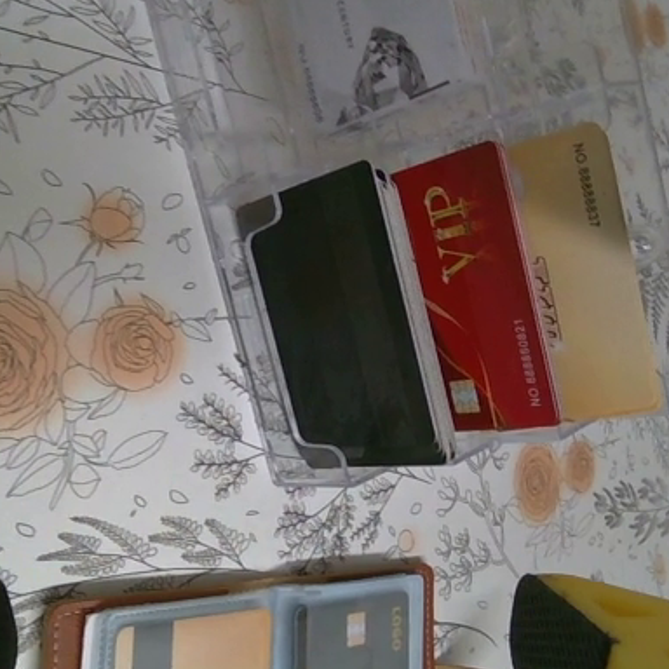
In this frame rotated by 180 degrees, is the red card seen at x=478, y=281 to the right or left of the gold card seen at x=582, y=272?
right
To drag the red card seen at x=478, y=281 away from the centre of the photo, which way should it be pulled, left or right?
right
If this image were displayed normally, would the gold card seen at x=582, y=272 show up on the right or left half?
right
